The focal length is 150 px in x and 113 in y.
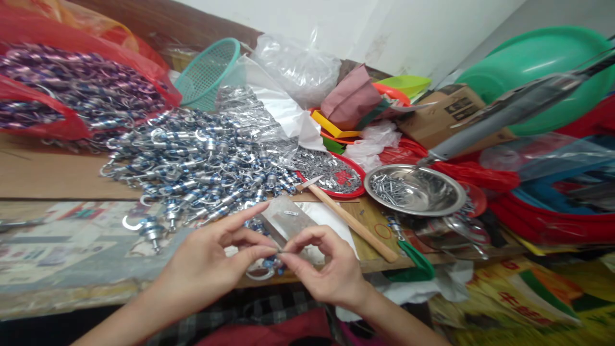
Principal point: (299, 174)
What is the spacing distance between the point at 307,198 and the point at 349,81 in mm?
420

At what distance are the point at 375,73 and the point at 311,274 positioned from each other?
2.561 ft

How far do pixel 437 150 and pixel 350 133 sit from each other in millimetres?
288

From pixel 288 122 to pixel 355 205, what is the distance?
34.0 centimetres

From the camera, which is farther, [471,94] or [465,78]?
[465,78]

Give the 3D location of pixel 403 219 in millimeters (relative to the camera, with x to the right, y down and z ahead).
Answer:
(267, 154, 390)

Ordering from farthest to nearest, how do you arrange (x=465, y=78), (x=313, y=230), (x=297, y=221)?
(x=465, y=78), (x=297, y=221), (x=313, y=230)

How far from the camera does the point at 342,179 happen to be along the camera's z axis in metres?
0.448

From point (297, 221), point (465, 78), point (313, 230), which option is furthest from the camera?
point (465, 78)

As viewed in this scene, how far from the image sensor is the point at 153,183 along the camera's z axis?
27.7 centimetres

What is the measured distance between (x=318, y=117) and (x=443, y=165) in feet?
1.411

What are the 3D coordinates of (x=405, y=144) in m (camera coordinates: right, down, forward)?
(0.347, -0.129, 0.498)

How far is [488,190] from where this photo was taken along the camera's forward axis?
0.471 m

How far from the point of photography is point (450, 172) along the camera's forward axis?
1.501ft

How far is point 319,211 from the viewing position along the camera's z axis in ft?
1.129

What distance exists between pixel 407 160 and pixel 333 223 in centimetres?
36.1

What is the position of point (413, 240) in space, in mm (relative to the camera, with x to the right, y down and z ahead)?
(254, 196, 341)

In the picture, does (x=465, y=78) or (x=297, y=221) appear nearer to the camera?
(x=297, y=221)

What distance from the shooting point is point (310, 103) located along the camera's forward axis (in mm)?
538

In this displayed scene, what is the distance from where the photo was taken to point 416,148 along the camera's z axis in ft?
1.609

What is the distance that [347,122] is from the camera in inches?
18.96

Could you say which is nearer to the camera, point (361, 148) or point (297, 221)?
point (297, 221)

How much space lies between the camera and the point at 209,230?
137mm
